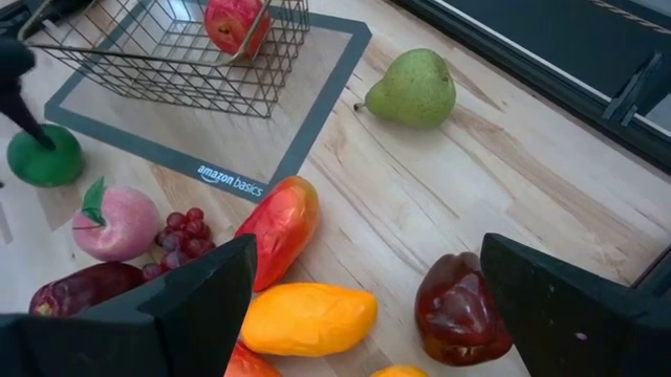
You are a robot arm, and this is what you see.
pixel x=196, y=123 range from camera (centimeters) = 44.3
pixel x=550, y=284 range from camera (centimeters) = 7.6
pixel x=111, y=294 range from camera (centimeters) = 30.0
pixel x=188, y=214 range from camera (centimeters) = 35.4
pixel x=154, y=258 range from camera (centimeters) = 36.6
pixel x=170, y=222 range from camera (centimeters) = 34.4
